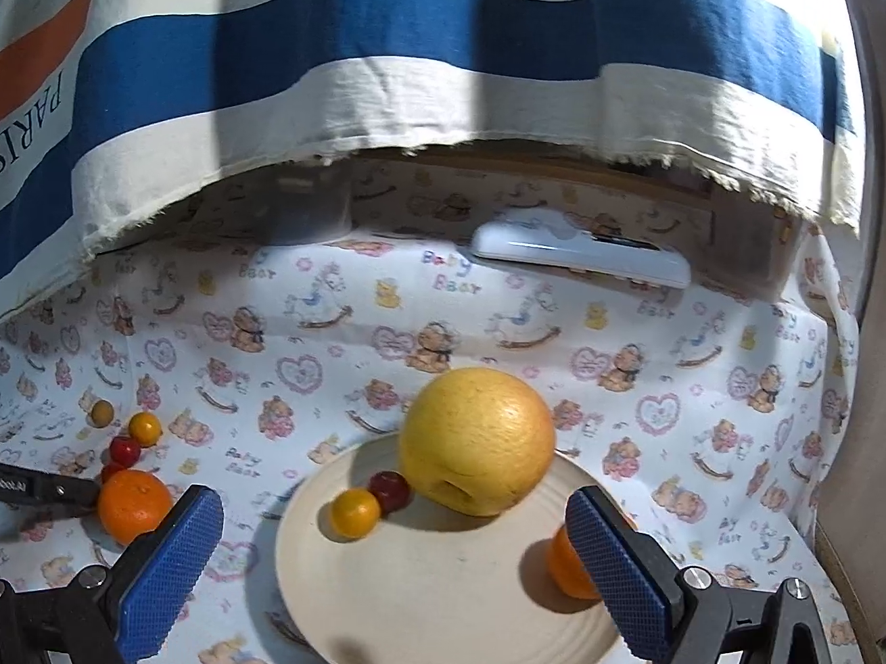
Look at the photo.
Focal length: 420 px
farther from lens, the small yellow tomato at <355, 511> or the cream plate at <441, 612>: the small yellow tomato
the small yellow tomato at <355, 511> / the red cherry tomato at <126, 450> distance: 18.6 centimeters
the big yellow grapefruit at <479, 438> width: 8.2 centimeters
